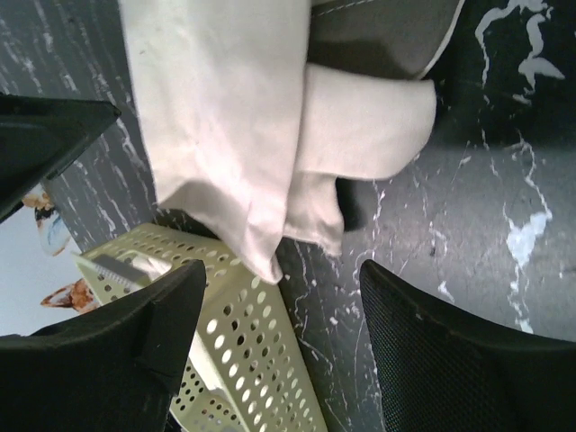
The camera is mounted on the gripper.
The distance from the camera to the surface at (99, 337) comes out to 0.07 metres.
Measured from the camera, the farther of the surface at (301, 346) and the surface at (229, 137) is the surface at (301, 346).
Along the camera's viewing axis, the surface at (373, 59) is 0.14 metres out.
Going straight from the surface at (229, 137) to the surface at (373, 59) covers 0.08 metres.
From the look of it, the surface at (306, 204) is 0.20 metres from the camera.
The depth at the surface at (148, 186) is 0.35 metres.
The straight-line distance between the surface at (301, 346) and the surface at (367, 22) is 0.27 metres.
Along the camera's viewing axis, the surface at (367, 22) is 0.14 metres out.
